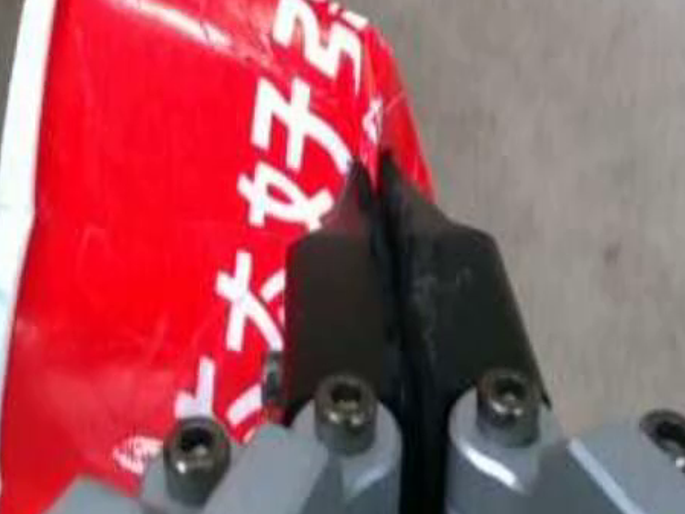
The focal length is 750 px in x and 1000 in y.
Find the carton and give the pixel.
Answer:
(173, 246)

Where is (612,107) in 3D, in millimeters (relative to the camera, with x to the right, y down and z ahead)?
(226, -95, 634)

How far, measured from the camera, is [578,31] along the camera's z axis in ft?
2.07

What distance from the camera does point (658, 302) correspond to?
62.5 cm

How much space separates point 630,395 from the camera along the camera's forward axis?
0.60 metres

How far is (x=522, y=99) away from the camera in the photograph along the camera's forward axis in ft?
1.98

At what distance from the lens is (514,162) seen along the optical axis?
1.951ft

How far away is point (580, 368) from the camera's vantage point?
1.946 ft

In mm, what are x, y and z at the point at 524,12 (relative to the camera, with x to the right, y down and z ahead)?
(148, -151, 615)

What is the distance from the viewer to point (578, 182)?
613mm

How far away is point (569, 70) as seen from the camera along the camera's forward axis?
0.62 metres
